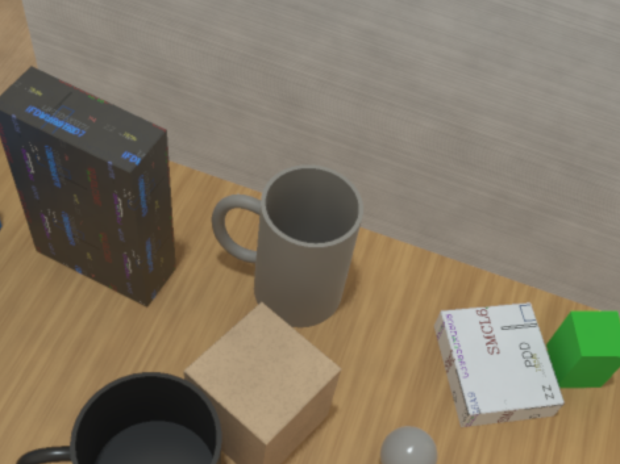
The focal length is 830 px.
does the surface at (x=63, y=425) sit closer to the lens than the surface at (x=179, y=232) does
1) No 2) Yes

2)

The surface at (x=7, y=224) — depth?
1) 66.3 cm 2) 101.2 cm

1)

How do the surface at (x=175, y=460) and the surface at (x=88, y=4) compare, which is closer to the camera?
1) the surface at (x=88, y=4) 2) the surface at (x=175, y=460)

2)

Please report the distance between the lens and the surface at (x=5, y=113).
1) 32.4 cm 2) 51.8 cm

2)

Find the distance between the surface at (x=516, y=272) and the camera.
1) 182.7 cm 2) 122.4 cm 3) 272.8 cm

2)

Distance of the surface at (x=7, y=224) relative to the surface at (x=5, y=113)?
1) 9.2 cm 2) 16.8 cm

2)

